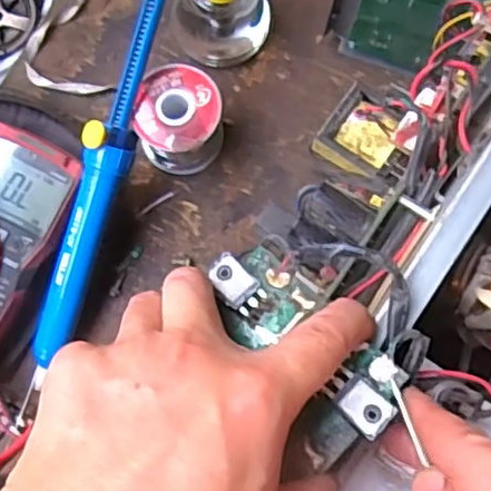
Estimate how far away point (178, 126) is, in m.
0.474
